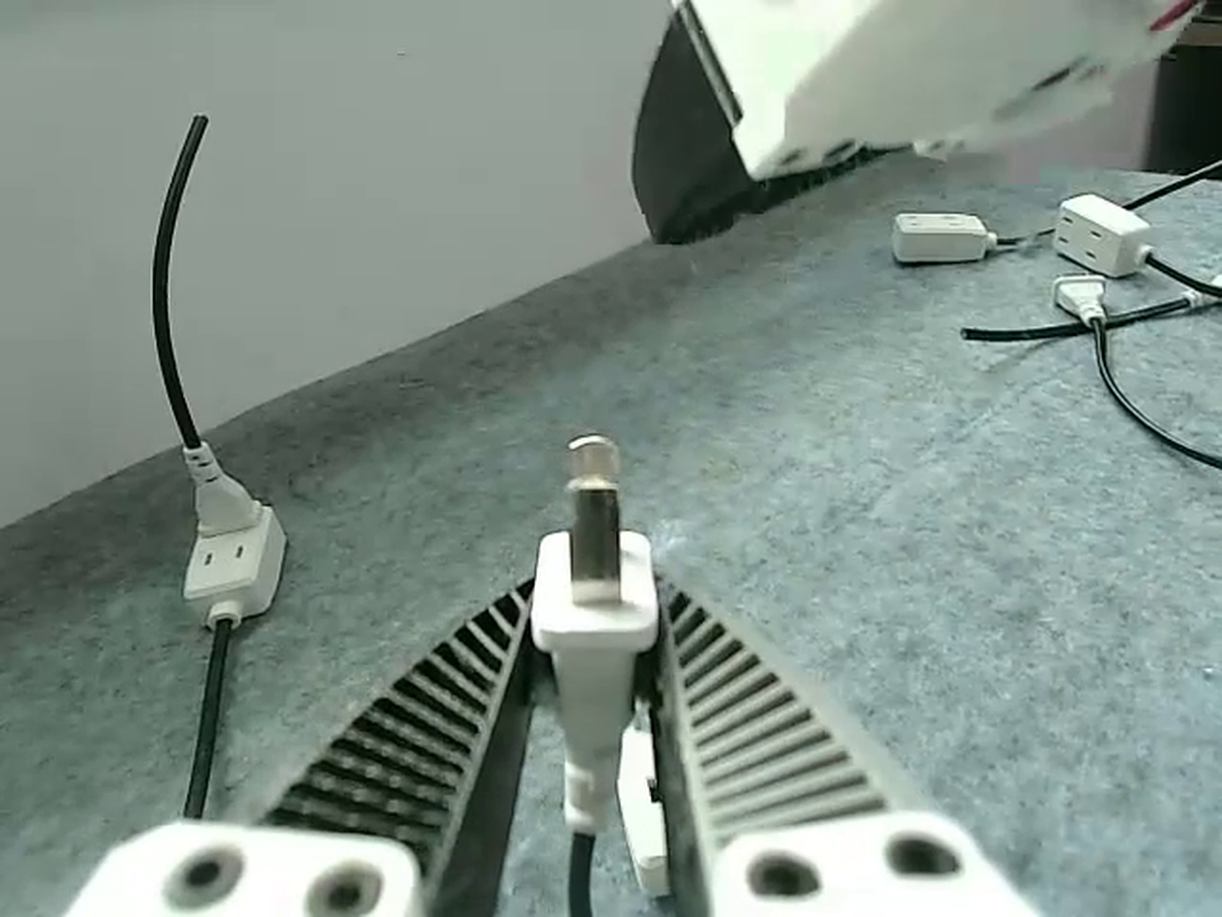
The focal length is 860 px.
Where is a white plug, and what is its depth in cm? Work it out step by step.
Position in the image: (1104, 237)
Endpoints: (1058, 217), (1145, 255)
Apparent size = √((1145 - 1058)² + (255 - 217)²) = 95 px
True size ≈ 5.1 cm
Distance = focal length · true size / apparent size = 860 · 5.1 / 95 = 46.2 cm
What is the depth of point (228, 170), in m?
0.426
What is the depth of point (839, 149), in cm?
13.6
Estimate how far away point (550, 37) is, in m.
0.511
